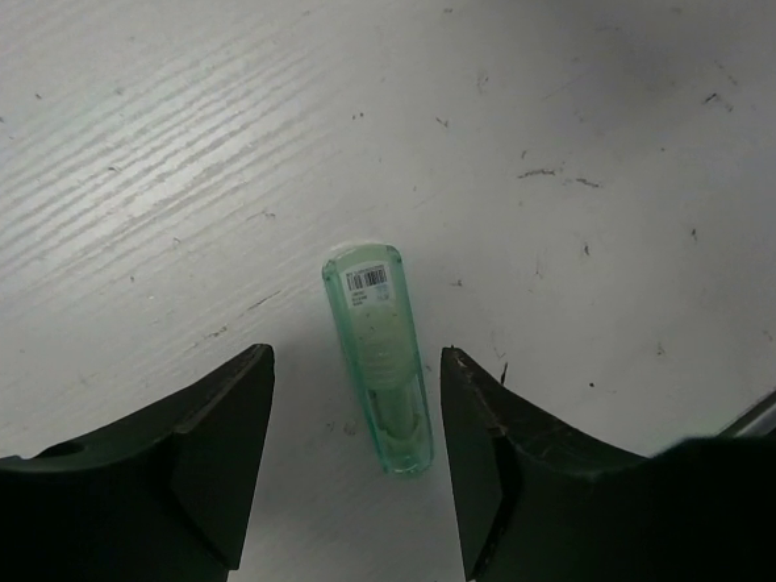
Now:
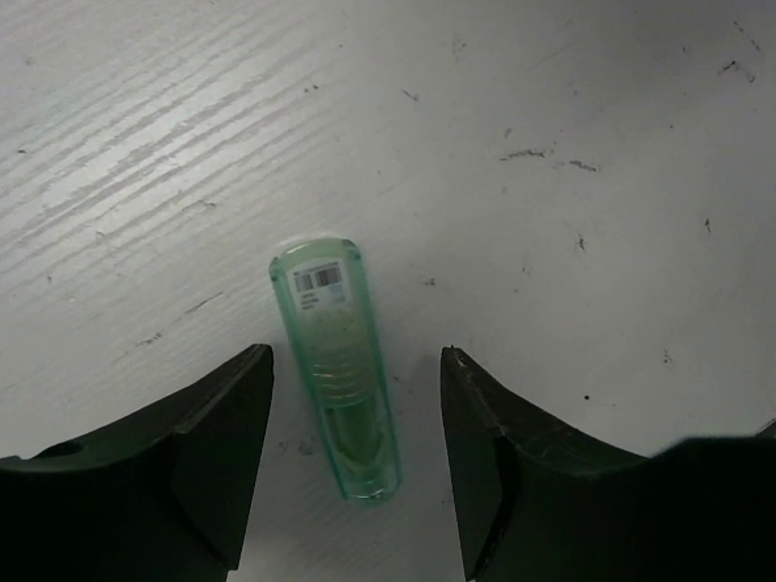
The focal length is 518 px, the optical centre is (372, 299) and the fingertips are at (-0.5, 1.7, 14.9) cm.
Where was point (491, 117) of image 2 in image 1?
[509, 141]
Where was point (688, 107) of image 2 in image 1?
[677, 132]
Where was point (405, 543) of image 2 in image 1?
[435, 513]
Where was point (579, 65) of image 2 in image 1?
[583, 96]
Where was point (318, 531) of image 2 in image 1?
[358, 504]
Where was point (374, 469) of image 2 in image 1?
[411, 446]
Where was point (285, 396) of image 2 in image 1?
[332, 382]
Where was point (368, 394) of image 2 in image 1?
[407, 379]
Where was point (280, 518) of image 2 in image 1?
[323, 493]
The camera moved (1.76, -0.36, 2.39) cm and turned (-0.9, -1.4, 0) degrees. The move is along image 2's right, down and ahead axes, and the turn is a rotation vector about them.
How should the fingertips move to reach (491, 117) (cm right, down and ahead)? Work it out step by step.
Match in image 1: (509, 141)
Lens distortion: small
With the camera's turn undone = (509, 141) rotated by (0.9, 1.4, 0) degrees = (523, 131)
Parallax in x = 523 - 491 = 32 px
Pixels from centre = 523 - 372 = 151 px
Depth = (focal length × move right - pixels from centre × move ahead) / parallax = (518 × 1.76 - 151 × 2.39) / 32 = (911.68 - 360.89) / 32 = 550.79 / 32 = 17.2 cm
Right of the camera = (x - centre x) × depth / focal length = (491 - 372) × 17.2 / 518 = 4.0 cm
Down from the camera = (y - centre y) × depth / focal length = (117 - 299) × 17.2 / 518 = -6.0 cm
Offset = (right, down, depth) - fingertips = (4.0, -6.0, 17.2) - (-0.5, 1.7, 14.9) = (4.5, -7.7, 2.3) cm
If I closed now, would that point be between the fingertips? no
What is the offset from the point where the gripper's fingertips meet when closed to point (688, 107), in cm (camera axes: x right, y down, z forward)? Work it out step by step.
Match in image 1: (677, 132)
Lens distortion: small
With the camera's turn undone = (677, 132) rotated by (0.9, 1.4, 0) degrees = (696, 120)
Parallax in y = 120 - 107 = 13 px
Pixels from centre = 120 - 299 = -179 px
Depth = (focal length × move down - pixels from centre × move ahead) / parallax = (518 × (-0.36) - (-179) × 2.39) / 13 = (-186.48 - (-427.81)) / 13 = 241.33 / 13 = 18.6 cm
Right of the camera ≈ 11.5 cm
Down from the camera ≈ -7.0 cm
Offset = (right, down, depth) - fingertips = (11.5, -7.0, 18.6) - (-0.5, 1.7, 14.9) = (12.0, -8.7, 3.7) cm
If I closed now, would that point be between the fingertips? no
